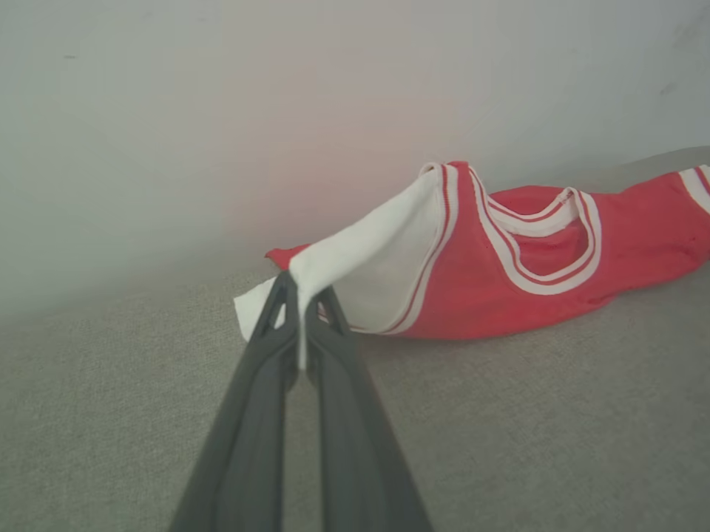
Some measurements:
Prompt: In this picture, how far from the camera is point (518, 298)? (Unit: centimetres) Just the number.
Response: 25.3

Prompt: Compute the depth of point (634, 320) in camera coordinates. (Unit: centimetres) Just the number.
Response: 27.4

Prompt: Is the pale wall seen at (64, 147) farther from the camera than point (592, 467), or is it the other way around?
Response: pale wall seen at (64, 147)

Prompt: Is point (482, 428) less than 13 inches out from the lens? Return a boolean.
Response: true

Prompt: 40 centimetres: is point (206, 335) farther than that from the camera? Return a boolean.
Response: false

